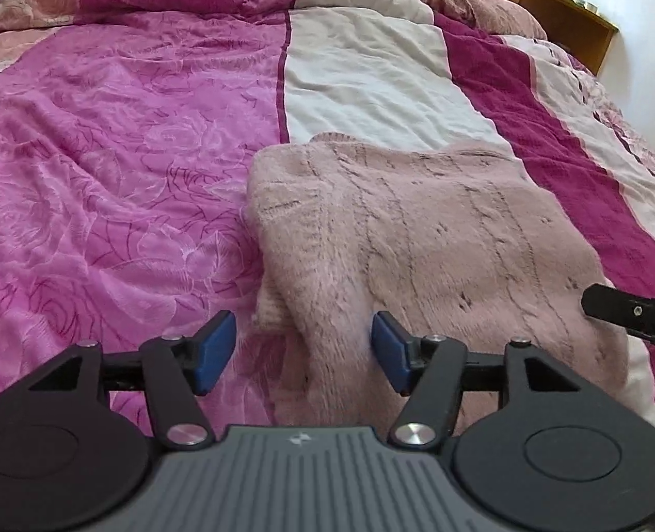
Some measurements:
camera range to the bed near x=96, y=164 (meters) = 0.261
the fluffy pink sweater near x=427, y=236 depth estimate (meters) = 0.207
d(the bed near x=96, y=164, the fluffy pink sweater near x=427, y=236) (meters) = 0.253
camera-nearest of the point at x=132, y=275 and the point at x=294, y=306 = point at x=294, y=306
the point at x=584, y=11 camera range (meters) = 1.420
line length the point at x=106, y=183 to the point at x=132, y=275 (meters) = 0.100
measured depth of the point at x=300, y=315 (meters) = 0.159
